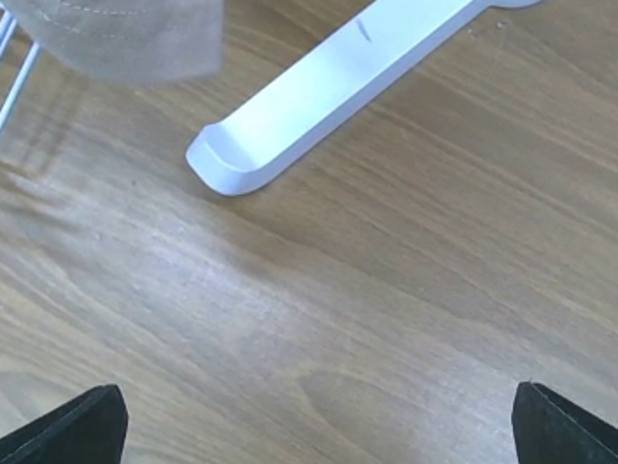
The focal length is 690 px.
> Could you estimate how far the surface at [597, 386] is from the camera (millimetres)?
about 287mm
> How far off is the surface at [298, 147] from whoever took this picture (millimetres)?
about 317mm
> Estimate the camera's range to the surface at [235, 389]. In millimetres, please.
about 300mm
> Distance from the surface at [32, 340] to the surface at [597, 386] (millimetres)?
about 253mm
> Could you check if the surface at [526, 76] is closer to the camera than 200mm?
no
